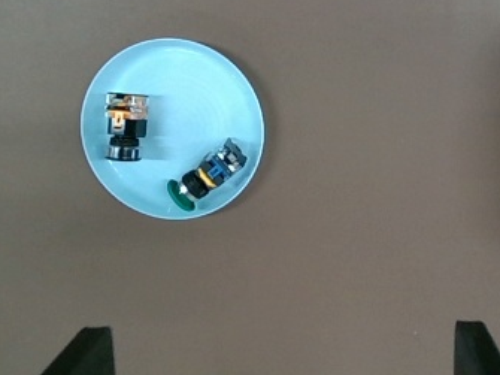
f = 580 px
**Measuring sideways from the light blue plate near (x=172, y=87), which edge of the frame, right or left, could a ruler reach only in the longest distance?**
Right.

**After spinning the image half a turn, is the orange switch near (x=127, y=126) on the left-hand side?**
No.

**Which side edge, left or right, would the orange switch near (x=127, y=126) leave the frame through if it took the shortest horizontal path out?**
Left.

